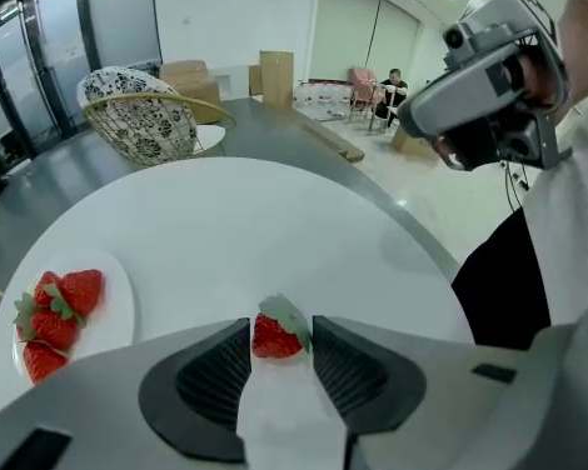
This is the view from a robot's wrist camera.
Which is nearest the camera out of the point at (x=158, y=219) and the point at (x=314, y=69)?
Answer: Going with the point at (x=158, y=219).
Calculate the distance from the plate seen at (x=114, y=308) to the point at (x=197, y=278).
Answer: My estimate is 67 mm.
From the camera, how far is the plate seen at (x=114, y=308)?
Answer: Maybe 98 mm.
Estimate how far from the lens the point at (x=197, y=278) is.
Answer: It's roughly 133 mm from the lens.
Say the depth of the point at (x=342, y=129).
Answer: 2754 mm or so.
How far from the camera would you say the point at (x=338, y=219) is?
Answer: Around 190 mm.
